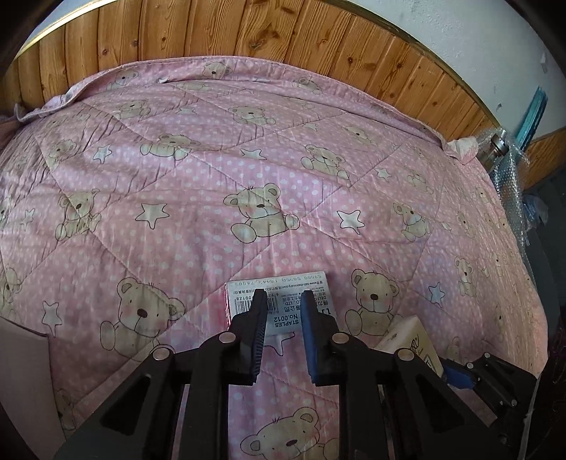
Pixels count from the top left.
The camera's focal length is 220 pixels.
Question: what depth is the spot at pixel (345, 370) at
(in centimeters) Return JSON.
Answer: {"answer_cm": 6.3}

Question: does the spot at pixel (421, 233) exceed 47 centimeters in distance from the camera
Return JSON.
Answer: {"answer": false}

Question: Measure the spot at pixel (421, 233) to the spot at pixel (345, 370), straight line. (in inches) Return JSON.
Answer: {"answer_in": 8.9}

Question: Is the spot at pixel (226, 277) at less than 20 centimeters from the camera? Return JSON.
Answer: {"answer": true}

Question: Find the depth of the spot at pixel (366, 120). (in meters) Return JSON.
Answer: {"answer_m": 0.367}

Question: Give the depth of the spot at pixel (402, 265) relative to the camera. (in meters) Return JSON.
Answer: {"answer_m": 0.192}

